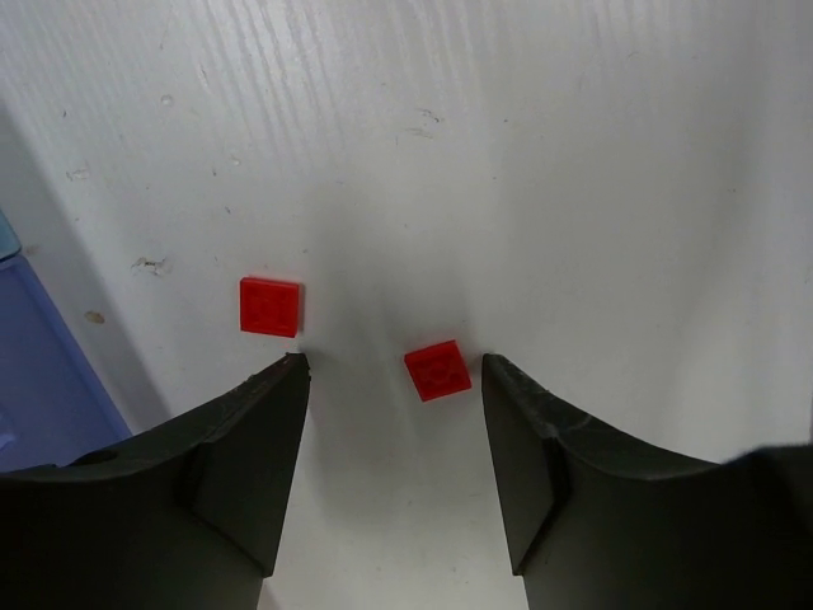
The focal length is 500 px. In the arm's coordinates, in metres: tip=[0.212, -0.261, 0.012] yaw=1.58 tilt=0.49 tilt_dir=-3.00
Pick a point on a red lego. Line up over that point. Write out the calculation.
Red lego: pixel (435, 369)
Going straight down, the gripper lands at: (391, 364)
Gap right in the image ≈ 0.013 m
Gap up in the image ≈ 0.000 m
Image right, in the arm's axes = (cos(yaw), sin(yaw)) = (cos(1.58), sin(1.58)) = (-0.009, 1.000)
Image up, in the arm's axes = (-sin(yaw), cos(yaw)) = (-1.000, -0.009)
Move = gap right × image right + gap up × image up = 0.013 × (-0.009, 1.000) + 0.000 × (-1.000, -0.009) = (0.000, 0.013) m
Target = tip + move = (0.212, -0.261) + (0.000, 0.013) = (0.212, -0.248) m
Distance to move = √(0.000² + 0.013²) = 0.013 m
Lined up before moving (within 0.02 m)? 0.013 < 0.02, so yes
